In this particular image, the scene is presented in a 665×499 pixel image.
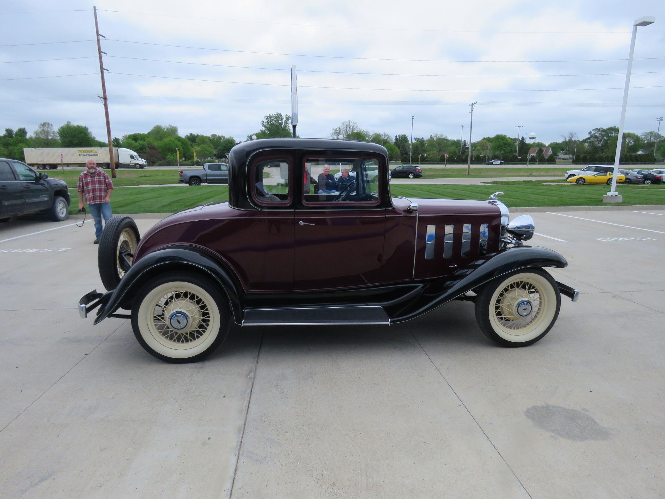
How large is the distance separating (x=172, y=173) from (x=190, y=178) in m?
18.3

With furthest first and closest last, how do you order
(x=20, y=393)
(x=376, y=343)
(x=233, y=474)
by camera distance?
(x=376, y=343) > (x=20, y=393) > (x=233, y=474)

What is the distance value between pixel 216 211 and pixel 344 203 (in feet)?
3.85

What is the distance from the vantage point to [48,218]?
11508 mm

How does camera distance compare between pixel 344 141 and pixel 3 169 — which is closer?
pixel 344 141

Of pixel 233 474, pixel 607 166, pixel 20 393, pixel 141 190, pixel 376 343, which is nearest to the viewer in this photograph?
pixel 233 474

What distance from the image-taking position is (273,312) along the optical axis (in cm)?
377

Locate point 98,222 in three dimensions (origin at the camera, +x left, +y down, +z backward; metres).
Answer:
(4.69, -0.54, -8.15)

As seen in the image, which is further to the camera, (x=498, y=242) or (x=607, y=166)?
(x=607, y=166)

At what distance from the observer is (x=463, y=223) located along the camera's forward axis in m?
4.08

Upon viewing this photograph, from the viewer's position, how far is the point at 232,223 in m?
3.62

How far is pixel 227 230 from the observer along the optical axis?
362 cm

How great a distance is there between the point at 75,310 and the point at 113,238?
1.35m

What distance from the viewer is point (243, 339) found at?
409 centimetres

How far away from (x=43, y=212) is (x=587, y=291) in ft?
43.4

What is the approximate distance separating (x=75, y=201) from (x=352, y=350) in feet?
49.3

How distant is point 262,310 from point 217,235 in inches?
31.4

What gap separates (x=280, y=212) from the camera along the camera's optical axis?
3.67 m

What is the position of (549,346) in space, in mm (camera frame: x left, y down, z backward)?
(-2079, 932, -3887)

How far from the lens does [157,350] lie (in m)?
3.54

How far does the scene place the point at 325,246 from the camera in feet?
12.3

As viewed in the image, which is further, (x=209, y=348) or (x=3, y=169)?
(x=3, y=169)

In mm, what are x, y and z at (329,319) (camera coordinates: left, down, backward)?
(30, 621, -3617)
